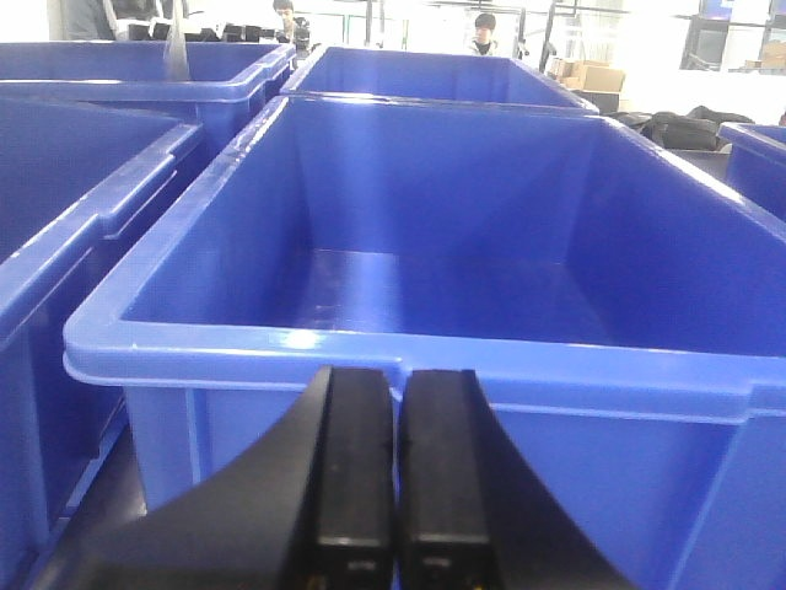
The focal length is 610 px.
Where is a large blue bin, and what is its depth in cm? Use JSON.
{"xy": [337, 70], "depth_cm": 105.2}
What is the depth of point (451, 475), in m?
0.083
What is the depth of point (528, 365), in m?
0.217
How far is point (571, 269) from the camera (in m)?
0.658
